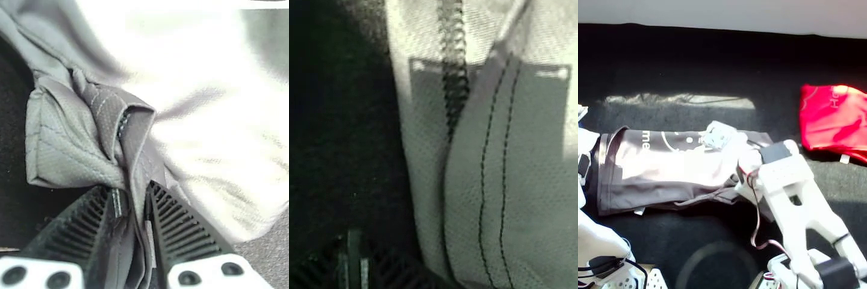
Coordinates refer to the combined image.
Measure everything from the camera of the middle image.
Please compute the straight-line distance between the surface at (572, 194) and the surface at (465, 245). 0.03 meters.
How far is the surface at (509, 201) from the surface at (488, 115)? 0.03 meters.
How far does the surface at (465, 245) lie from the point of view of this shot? 0.13 meters.
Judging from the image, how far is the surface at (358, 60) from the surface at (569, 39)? 0.05 meters.
